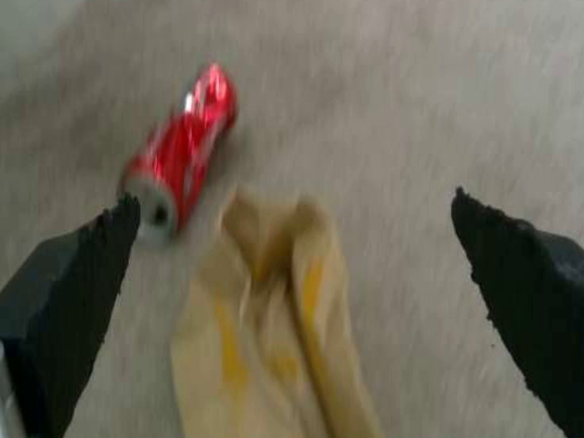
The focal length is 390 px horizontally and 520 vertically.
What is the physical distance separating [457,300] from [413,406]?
88 millimetres

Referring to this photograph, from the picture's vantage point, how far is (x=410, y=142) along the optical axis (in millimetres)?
460

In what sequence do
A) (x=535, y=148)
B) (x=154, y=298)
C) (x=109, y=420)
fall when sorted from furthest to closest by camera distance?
(x=535, y=148)
(x=154, y=298)
(x=109, y=420)

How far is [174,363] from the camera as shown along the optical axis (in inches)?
12.08

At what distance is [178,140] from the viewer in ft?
1.197

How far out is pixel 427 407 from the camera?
0.287m

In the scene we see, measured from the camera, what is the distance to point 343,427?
27.8 cm

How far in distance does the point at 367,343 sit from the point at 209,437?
0.436 ft

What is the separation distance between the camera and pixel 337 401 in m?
0.286

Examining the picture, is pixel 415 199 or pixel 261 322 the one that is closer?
pixel 261 322

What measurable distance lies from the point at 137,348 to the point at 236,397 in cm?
9.4

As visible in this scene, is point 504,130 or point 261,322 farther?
point 504,130

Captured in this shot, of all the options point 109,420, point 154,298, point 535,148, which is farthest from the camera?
point 535,148

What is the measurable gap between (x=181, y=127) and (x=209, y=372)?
17.8 centimetres

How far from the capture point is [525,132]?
46.4 centimetres

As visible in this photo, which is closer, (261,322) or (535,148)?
(261,322)

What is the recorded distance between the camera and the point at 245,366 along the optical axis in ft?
0.986

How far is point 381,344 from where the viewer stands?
316 millimetres

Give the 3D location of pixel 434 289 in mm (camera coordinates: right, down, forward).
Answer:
(123, 46, 346)

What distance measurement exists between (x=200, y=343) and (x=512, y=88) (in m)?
0.453

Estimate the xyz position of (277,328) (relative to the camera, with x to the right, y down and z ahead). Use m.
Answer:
(-0.013, 0.068, 0.323)

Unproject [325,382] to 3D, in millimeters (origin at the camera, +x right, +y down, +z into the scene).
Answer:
(25, 92, 293)

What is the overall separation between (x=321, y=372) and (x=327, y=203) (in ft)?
0.493
